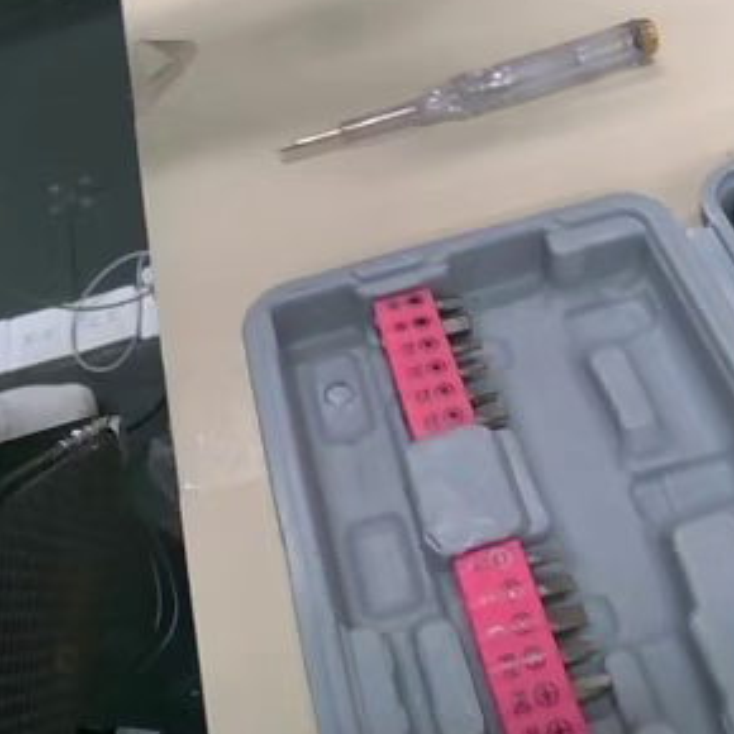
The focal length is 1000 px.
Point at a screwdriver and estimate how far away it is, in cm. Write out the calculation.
Pixel: (623, 46)
Opposite edges: (283, 153), (660, 35)
Apparent size = sqrt((660 - 283)**2 + (153 - 35)**2) = 395 px
Physical size ~ 13.0 cm
Depth = focal length * physical size / apparent size = 1000 * 13.0 / 395 = 32.9 cm
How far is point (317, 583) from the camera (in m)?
0.218
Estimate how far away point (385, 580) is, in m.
0.227
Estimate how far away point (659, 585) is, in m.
0.215
